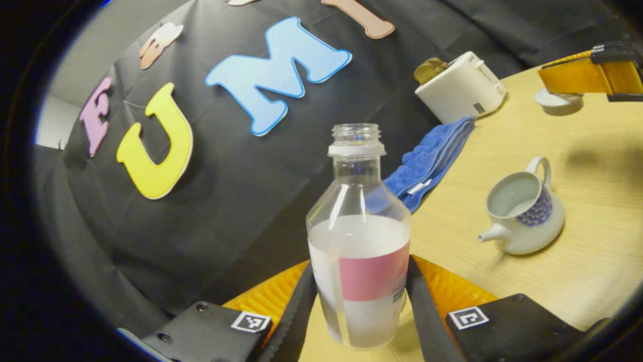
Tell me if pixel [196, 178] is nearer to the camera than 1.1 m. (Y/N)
Y
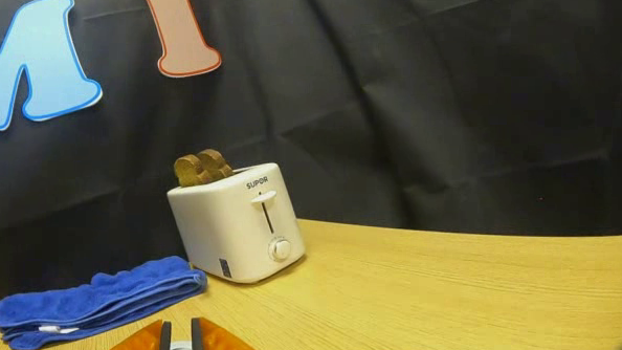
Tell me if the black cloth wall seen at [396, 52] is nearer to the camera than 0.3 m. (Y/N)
N
